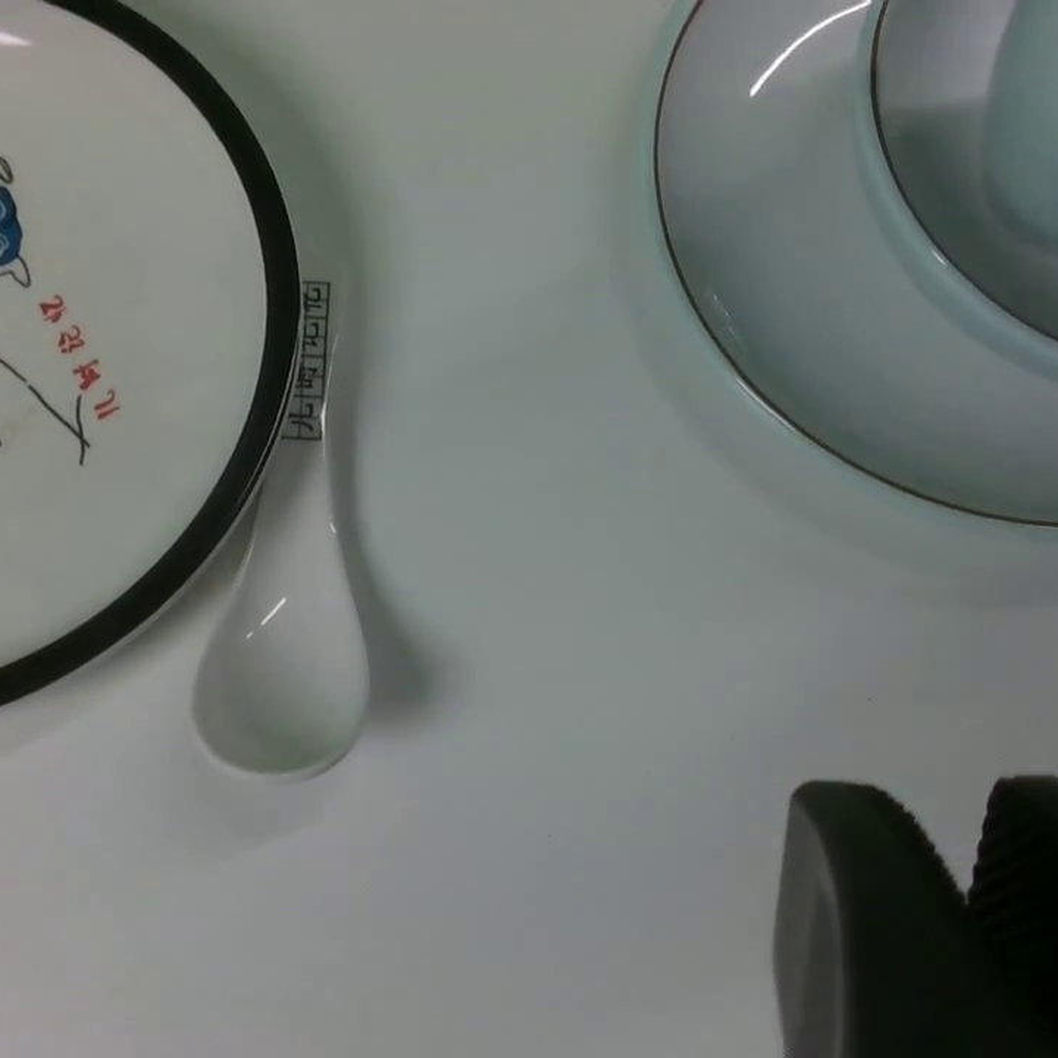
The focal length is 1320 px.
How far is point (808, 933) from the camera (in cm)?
10.8
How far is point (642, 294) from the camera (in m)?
0.326
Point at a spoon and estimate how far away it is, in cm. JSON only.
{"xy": [278, 707], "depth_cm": 28.7}
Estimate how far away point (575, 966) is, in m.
0.284
